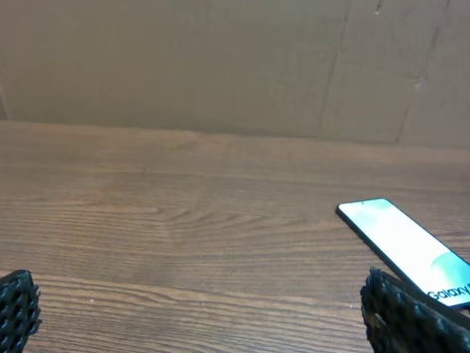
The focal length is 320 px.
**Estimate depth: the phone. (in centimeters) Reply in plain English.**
That's 32.2 cm.

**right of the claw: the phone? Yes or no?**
Yes.

